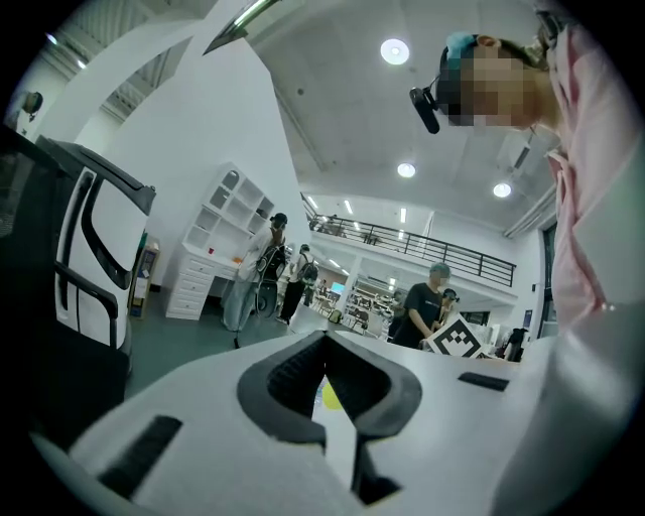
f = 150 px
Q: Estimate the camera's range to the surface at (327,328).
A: Somewhere near 3.61 m.
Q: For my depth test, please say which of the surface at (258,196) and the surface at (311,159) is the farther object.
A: The more distant is the surface at (311,159).
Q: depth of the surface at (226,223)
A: Its depth is about 1.83 m.
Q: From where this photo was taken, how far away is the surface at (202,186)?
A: Looks like 1.46 m.
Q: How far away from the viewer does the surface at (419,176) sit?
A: 4.66 m or so.
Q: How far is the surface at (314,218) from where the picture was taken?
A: Close to 6.38 m.
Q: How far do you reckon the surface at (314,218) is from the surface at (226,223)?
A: approx 4.81 m
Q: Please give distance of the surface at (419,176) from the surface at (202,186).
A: Roughly 6.35 m in a straight line.
